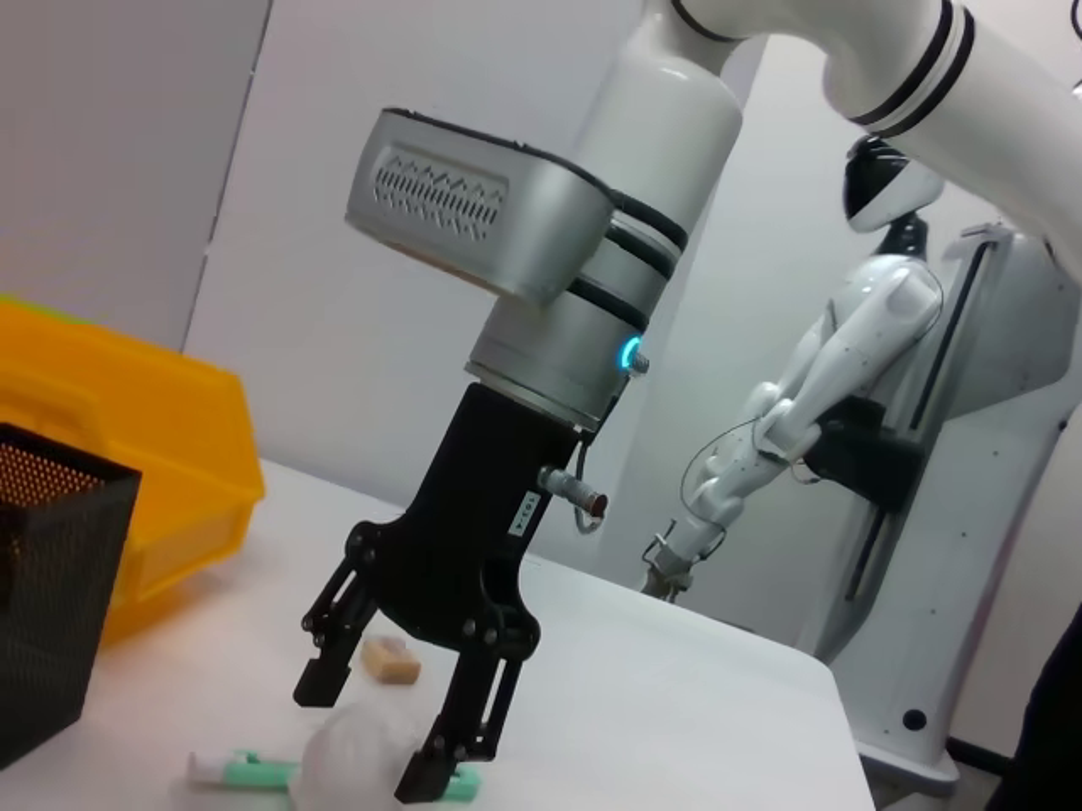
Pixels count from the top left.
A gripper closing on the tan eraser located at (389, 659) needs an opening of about 3cm.
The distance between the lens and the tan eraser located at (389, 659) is 54cm.
